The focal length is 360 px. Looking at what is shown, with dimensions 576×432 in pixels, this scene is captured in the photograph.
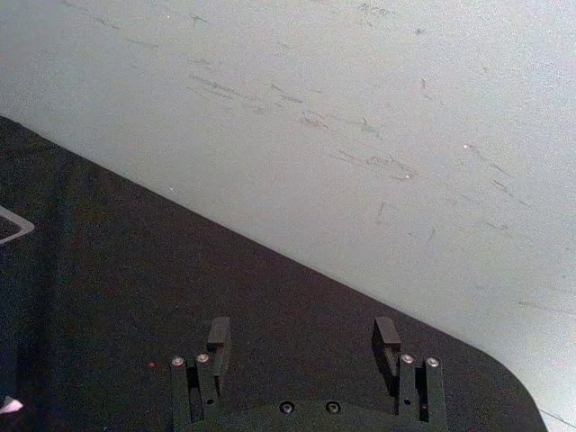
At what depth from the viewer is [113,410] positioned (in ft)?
0.760

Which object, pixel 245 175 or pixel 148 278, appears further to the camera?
pixel 245 175

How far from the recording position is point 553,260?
0.374 m

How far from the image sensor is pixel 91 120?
468 millimetres

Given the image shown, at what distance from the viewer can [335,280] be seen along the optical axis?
45.2 cm

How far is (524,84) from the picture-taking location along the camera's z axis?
323 millimetres

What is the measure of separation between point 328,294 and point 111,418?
0.249 m

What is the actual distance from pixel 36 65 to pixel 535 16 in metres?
0.566

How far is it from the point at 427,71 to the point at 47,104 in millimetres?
483

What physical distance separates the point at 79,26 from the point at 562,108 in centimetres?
53.0

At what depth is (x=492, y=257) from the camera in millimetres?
390

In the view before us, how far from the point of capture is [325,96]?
0.377 m

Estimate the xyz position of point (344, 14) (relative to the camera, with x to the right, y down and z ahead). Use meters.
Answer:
(0.057, -0.197, 0.344)

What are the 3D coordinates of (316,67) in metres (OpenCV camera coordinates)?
(0.032, -0.156, 0.368)

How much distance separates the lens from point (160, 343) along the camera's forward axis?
283 millimetres

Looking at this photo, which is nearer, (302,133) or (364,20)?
(364,20)

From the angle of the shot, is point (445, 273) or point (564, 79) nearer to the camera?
point (564, 79)

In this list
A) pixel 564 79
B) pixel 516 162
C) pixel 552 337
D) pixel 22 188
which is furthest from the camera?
pixel 552 337

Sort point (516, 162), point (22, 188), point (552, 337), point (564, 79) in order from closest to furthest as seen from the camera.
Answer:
point (564, 79), point (516, 162), point (22, 188), point (552, 337)

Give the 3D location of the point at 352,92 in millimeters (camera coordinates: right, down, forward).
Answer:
(69, -129, 368)

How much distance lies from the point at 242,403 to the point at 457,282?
0.282 metres

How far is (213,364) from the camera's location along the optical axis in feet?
0.441

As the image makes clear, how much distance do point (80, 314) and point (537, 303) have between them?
0.462m
